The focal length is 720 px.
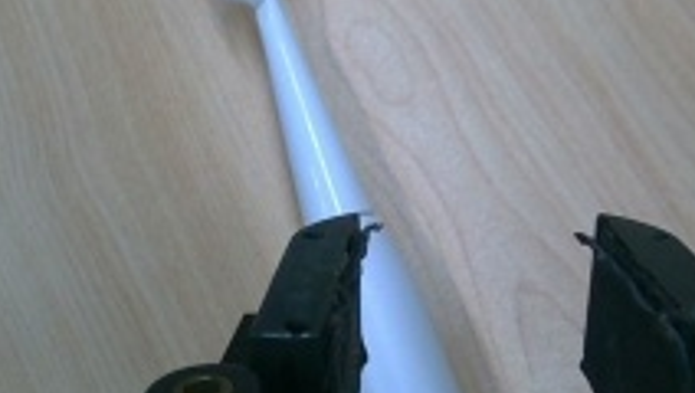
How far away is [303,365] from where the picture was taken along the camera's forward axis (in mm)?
73

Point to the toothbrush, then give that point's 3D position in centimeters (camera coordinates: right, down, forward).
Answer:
(296, 93), at (-1.1, -2.4, 17.0)

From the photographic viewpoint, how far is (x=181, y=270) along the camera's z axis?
0.17 meters

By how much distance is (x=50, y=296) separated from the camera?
0.17m

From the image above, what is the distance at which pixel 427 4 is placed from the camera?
0.604 ft

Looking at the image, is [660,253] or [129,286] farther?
[129,286]

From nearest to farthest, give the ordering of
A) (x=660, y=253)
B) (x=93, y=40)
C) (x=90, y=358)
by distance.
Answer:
(x=660, y=253), (x=90, y=358), (x=93, y=40)

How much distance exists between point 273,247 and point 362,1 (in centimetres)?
6.7

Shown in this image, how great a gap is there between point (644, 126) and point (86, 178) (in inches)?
5.36

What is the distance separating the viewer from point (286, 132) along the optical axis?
171 mm

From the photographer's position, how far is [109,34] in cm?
18.6

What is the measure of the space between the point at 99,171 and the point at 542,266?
10.8 centimetres

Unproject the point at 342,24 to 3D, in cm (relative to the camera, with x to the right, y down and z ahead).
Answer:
(-0.1, -4.3, 18.4)

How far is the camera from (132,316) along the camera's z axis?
16.6 centimetres

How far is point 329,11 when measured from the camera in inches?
7.27

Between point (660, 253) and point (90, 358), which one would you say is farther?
point (90, 358)

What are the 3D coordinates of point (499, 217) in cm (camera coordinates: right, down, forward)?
(3.7, 0.5, 16.8)
